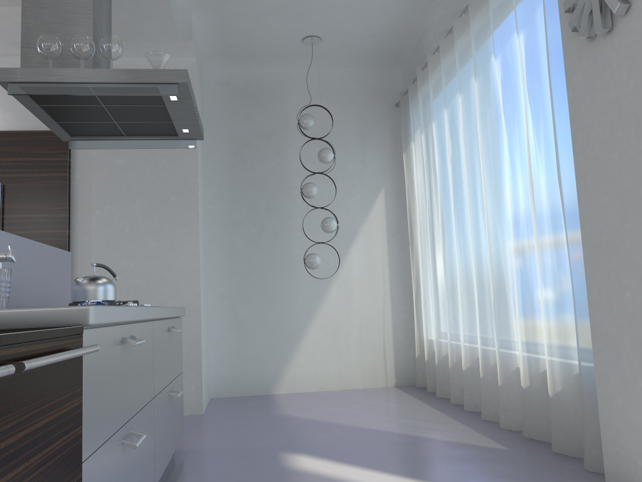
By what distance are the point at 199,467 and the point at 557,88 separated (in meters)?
2.88

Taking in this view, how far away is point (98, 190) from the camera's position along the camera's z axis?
16.1 feet

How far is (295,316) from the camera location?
19.1 ft

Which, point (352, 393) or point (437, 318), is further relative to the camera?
point (352, 393)

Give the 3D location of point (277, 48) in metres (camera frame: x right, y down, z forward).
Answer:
(-0.44, -1.96, 5.66)

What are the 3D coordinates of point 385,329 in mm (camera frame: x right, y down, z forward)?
(692, 939, 5929)

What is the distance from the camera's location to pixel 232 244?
584 centimetres

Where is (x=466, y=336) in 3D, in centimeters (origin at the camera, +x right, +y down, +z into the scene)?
(115, 75, 437)

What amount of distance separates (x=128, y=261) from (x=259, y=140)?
1.98 meters

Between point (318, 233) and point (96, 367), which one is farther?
point (318, 233)

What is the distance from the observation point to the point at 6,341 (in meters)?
1.04

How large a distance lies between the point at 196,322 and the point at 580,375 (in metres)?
3.16

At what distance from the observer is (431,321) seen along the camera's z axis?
529 centimetres

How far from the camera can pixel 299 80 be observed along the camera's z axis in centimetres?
615

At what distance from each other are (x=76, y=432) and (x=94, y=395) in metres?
0.18

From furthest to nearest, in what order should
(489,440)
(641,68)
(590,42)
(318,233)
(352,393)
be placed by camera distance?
(318,233) > (352,393) > (489,440) > (590,42) > (641,68)

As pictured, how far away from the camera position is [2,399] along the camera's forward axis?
1.02 metres

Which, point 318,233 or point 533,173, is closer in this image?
point 533,173

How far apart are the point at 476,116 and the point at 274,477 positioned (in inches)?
113

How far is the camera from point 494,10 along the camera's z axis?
3681mm

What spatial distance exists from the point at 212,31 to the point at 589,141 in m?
3.81

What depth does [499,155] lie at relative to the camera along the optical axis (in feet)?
12.4

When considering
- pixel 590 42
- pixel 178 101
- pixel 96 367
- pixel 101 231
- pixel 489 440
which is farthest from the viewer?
pixel 101 231
